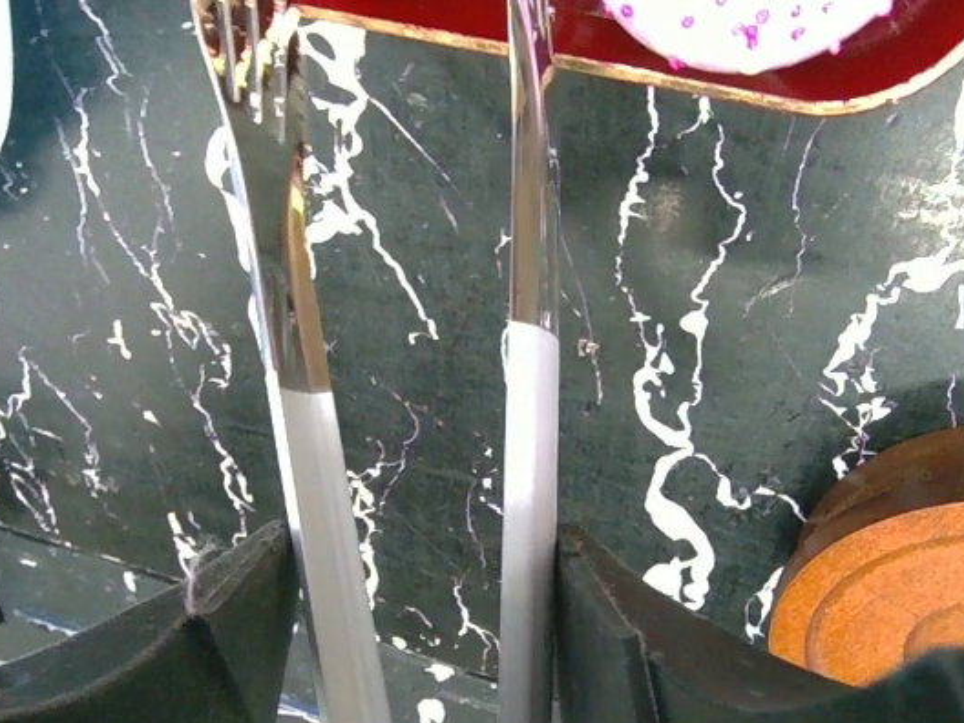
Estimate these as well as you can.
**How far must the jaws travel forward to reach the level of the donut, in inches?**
2.8

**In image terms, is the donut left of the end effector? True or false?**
False

